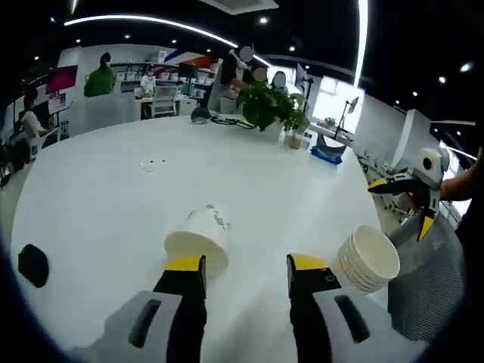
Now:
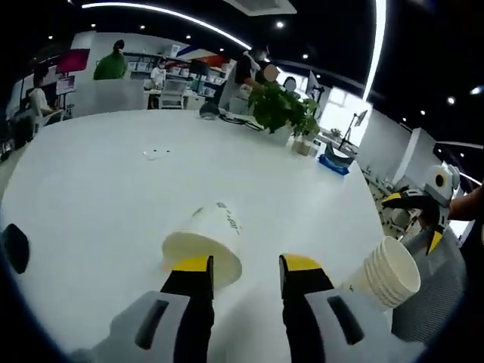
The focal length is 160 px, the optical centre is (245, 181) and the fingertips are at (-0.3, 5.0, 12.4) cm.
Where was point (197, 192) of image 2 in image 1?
[191, 196]
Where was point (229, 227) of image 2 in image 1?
[216, 224]
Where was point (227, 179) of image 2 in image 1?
[219, 181]
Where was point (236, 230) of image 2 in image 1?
[222, 226]
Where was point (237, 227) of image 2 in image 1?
[224, 224]
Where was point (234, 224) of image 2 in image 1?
[221, 221]
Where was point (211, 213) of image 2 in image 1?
[201, 215]
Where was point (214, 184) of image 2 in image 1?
[207, 188]
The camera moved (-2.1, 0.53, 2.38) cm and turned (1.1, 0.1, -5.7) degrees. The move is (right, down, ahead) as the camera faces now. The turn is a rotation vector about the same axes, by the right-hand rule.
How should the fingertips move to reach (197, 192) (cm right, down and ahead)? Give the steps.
In image 1: (191, 196)
Lens distortion: small
With the camera's turn undone = (191, 196) rotated by (-1.1, -0.1, 5.7) degrees = (189, 194)
Shift in x = 189 - 197 = -8 px, too small to triangulate
Depth by eye: about 26.0 cm
Right of the camera: about -8.1 cm
Down from the camera: about 1.9 cm
Offset = (right, down, depth) - fingertips = (-8.1, 1.9, 26.0) - (-0.3, 5.0, 12.4) = (-7.8, -3.1, 13.6) cm
Between the fingers? no
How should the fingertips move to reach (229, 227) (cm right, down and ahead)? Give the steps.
In image 1: (216, 224)
Lens distortion: small
With the camera's turn undone = (216, 224) rotated by (-1.1, -0.1, 5.7) degrees = (211, 224)
Shift in x = 211 - 229 = -18 px
Pixels from centre = 211 - 245 = -34 px
Depth = (focal length * move right - pixels from centre * move ahead) / shift = (160 * (-2.1) - (-34) * 2.38) / (-18) = (-336 - (-80.92)) / (-18) = -255.08 / (-18) = 14.2 cm
Right of the camera = (x - centre x) * depth / focal length = (229 - 245) * 14.2 / 160 = -1.4 cm
Down from the camera = (y - centre y) * depth / focal length = (227 - 181) * 14.2 / 160 = 4.1 cm
Offset = (right, down, depth) - fingertips = (-1.4, 4.1, 14.2) - (-0.3, 5.0, 12.4) = (-1.1, -0.9, 1.8) cm
Between the fingers? no
